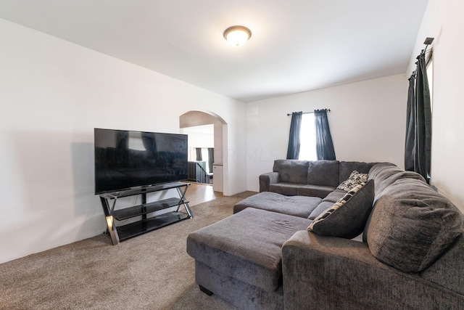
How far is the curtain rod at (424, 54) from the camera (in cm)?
177.1
